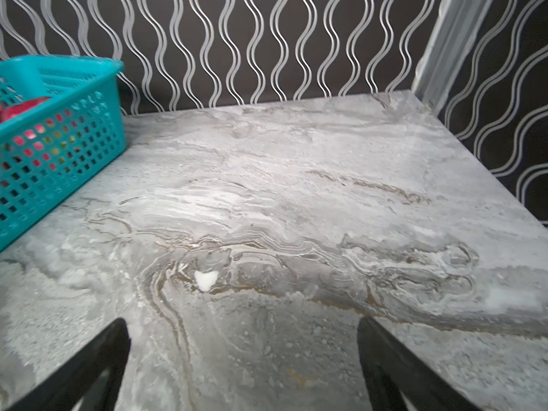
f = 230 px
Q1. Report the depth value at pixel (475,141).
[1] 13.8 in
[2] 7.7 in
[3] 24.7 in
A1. 1

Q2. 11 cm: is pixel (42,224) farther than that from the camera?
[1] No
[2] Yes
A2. 2

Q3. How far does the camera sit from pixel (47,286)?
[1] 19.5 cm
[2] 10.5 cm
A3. 1

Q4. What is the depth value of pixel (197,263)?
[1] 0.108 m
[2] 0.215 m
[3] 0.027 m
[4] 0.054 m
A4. 2

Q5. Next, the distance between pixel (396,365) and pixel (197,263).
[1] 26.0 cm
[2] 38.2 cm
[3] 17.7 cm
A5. 3

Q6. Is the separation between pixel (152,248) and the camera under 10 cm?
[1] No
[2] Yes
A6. 1

